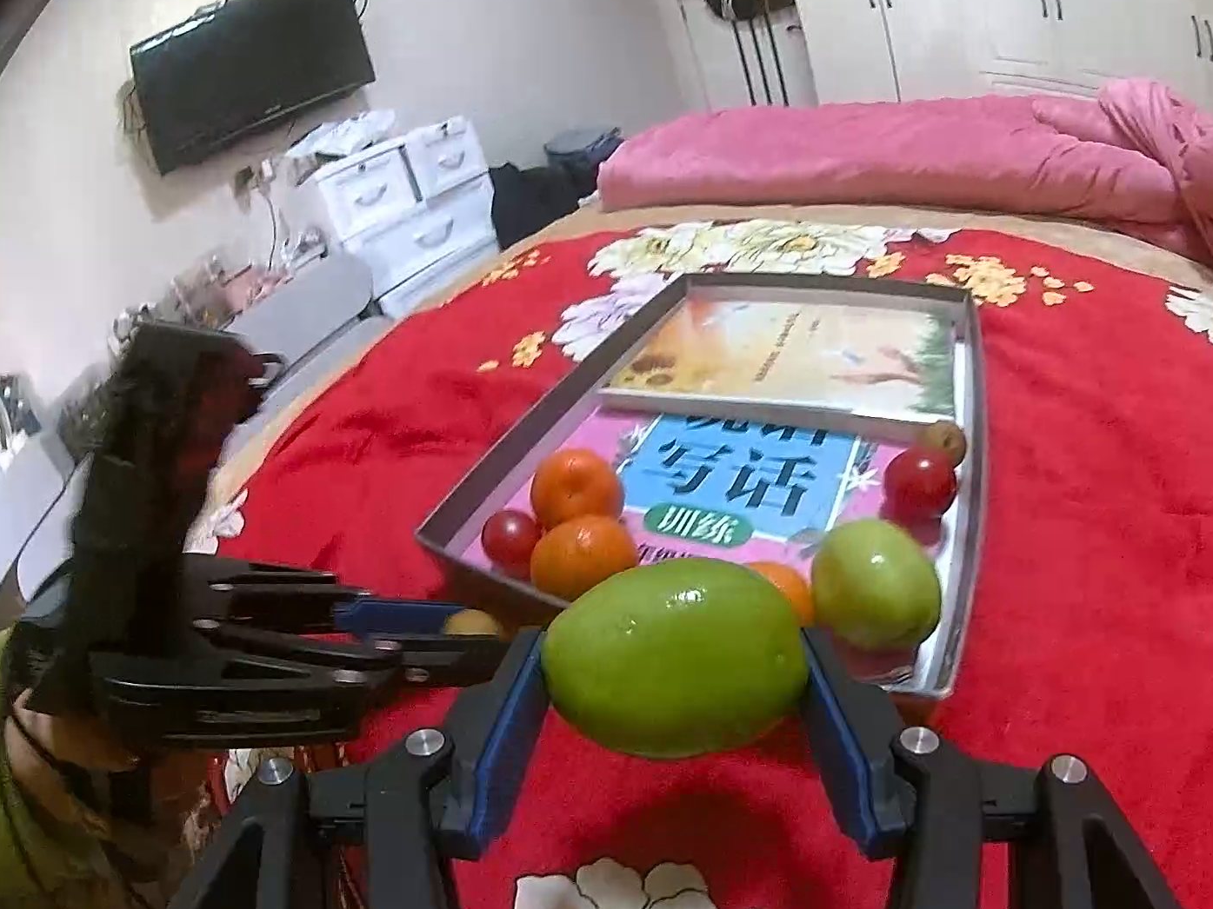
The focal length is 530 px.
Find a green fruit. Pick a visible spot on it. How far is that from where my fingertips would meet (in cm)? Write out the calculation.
Where the fingertips would meet: at (679, 646), depth ~ 12.9 cm
Green fruit: at (682, 657), depth ~ 9.6 cm
Forward = object depth - fingertip depth = 9.6 - 12.9 = -3.3 cm
Right of the fingertips ~ 0.0 cm
Down from the fingertips ~ -0.7 cm
Distance = sqrt(forward**2 + right**2 + down**2) = sqrt((-3.3)**2 + 0.0**2 + (-0.7)**2) = 3.4 cm
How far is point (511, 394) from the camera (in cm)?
35.9
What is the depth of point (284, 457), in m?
0.359
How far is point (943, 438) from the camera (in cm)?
21.9
